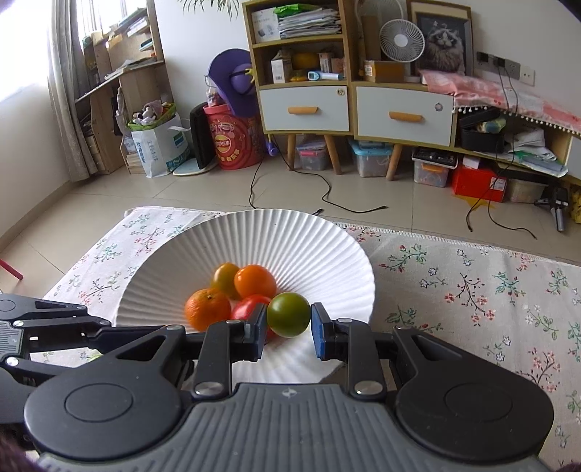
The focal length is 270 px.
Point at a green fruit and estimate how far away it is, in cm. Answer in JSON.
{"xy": [289, 310], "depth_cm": 13.4}
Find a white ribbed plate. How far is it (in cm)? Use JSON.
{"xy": [313, 259], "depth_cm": 23.3}
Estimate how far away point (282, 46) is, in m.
0.889
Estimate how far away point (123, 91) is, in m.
1.164
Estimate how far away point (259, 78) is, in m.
0.926
